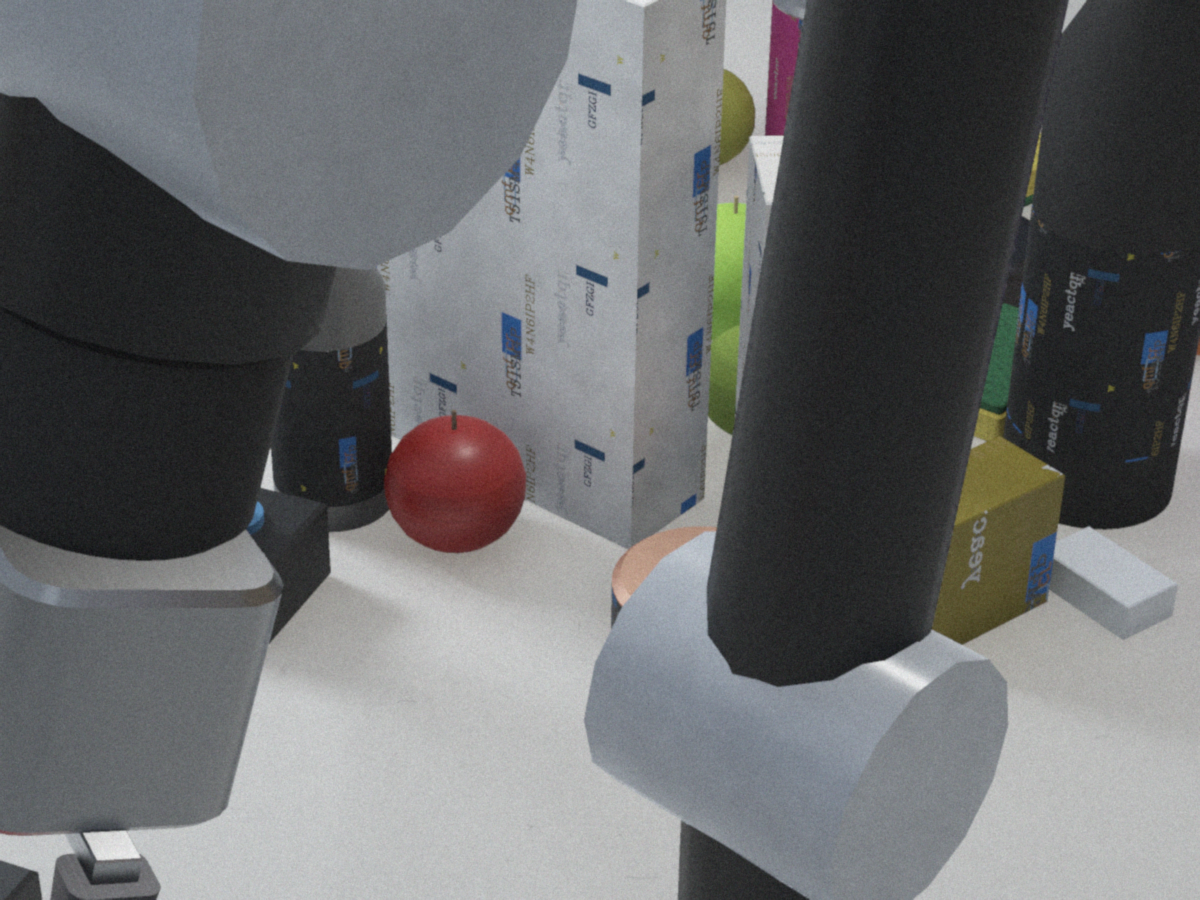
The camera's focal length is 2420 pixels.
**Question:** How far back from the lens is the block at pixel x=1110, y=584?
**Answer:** 112.9 cm

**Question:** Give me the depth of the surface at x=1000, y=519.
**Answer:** 109.3 cm

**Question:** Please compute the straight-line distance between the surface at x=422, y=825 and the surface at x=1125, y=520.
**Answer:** 40.4 cm

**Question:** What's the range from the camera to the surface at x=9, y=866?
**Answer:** 93.1 cm

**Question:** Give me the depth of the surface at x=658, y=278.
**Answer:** 111.1 cm

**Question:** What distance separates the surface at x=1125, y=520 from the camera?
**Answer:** 120.1 cm

